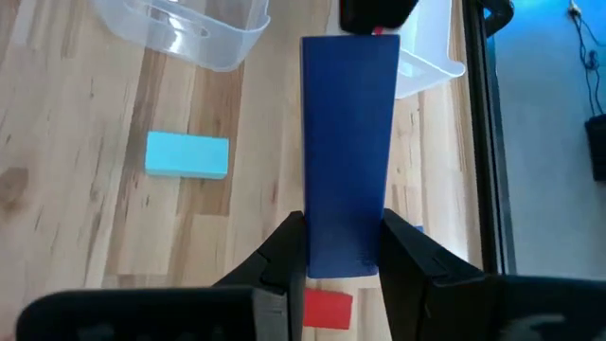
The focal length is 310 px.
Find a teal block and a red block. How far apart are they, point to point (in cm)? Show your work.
Teal block: pixel (184, 155), depth ≈ 23.7 cm
Red block: pixel (327, 303), depth ≈ 27.8 cm
Difference across the image ≈ 17.4 cm
Depth difference = 27.8 - 23.7 = 4.1 cm
Straight-line distance = sqrt(difference across the image^2 + depth difference^2) = sqrt(17.4^2 + 4.1^2) = 17.9 cm
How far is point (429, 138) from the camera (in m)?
0.390
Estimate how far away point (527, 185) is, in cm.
191.6
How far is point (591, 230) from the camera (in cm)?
210.0
